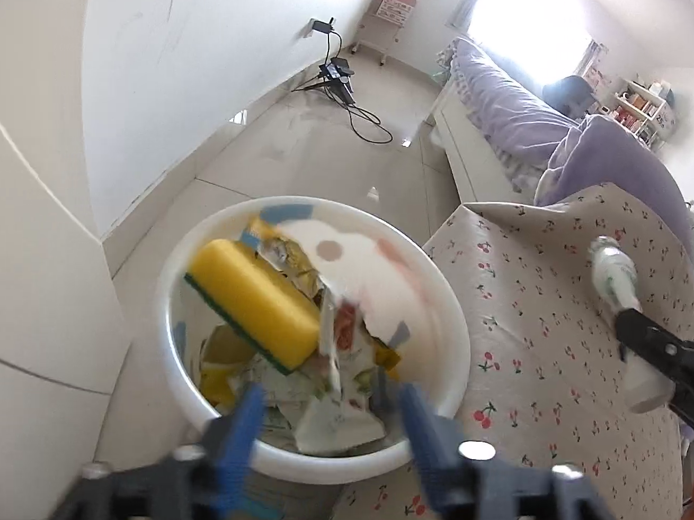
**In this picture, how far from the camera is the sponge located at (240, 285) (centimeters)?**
17.3

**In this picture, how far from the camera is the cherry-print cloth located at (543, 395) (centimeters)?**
19.5

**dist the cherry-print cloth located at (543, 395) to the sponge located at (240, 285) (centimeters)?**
21.9

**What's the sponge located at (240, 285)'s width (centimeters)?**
4.1

